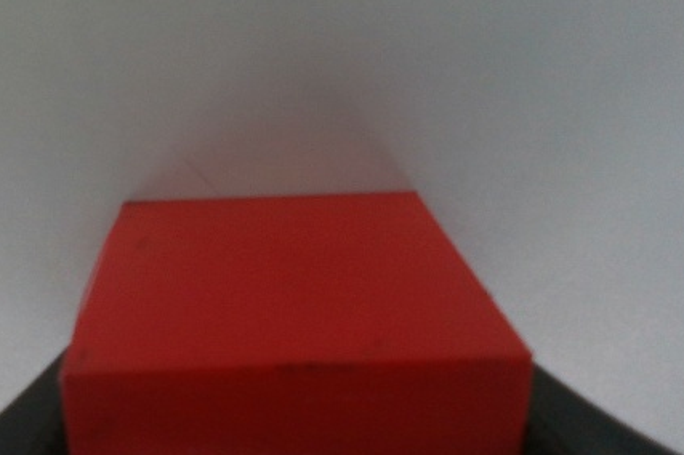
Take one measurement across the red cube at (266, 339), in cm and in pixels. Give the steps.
True size ~ 5.1 cm
Edges: (72, 339), (521, 339)
Size in the image = 521 - 72 = 449 px
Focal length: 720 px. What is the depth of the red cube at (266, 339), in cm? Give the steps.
Distance = focal length * true size / size in the image = 720 * 5.1 / 449 = 8.2 cm
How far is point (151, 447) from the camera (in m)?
0.080
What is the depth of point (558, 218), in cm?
12.3
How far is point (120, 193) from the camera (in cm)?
11.6
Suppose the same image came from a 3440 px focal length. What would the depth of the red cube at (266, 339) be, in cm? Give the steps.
Distance = focal length * true size / size in the image = 3440 * 5.1 / 449 = 39.1 cm
